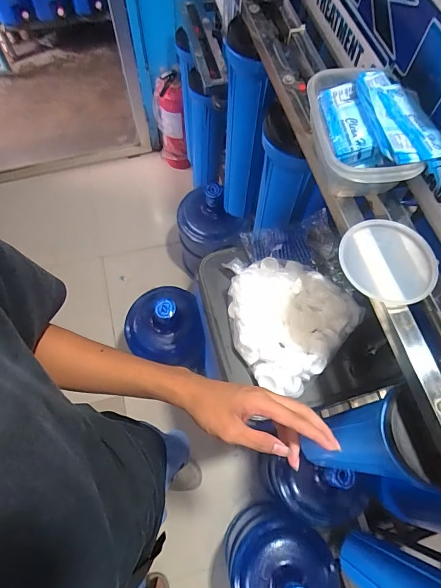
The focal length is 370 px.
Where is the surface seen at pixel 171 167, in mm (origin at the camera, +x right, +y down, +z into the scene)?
(-229, -592, 1729)

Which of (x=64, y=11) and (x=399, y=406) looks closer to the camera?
(x=399, y=406)

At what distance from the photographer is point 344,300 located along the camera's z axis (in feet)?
2.002

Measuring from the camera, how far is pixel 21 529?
0.256 m

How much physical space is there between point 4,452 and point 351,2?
0.710 meters

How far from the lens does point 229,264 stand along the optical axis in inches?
26.08

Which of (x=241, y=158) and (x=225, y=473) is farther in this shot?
(x=225, y=473)

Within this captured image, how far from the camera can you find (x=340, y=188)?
0.464m

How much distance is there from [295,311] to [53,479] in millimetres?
424

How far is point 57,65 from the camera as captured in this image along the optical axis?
1.970 m

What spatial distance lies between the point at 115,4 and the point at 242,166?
2.803 feet

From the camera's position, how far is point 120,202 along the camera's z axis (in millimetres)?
1728

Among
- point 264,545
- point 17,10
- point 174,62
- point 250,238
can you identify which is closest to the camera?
point 250,238

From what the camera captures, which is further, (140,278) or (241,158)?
(140,278)

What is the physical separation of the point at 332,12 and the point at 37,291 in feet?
2.000

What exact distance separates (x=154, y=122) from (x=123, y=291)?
0.732 metres

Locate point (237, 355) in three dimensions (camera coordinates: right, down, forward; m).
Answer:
(0.028, 0.104, 0.624)

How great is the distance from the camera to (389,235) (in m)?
0.453

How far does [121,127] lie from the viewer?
1.850 meters

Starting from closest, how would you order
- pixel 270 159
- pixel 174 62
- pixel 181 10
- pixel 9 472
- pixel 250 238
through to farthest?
pixel 9 472 < pixel 270 159 < pixel 250 238 < pixel 181 10 < pixel 174 62

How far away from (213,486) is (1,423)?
1154 millimetres

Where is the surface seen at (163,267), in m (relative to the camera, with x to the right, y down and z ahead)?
(-0.240, -0.112, 1.545)

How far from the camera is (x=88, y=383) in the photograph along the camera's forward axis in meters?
0.436
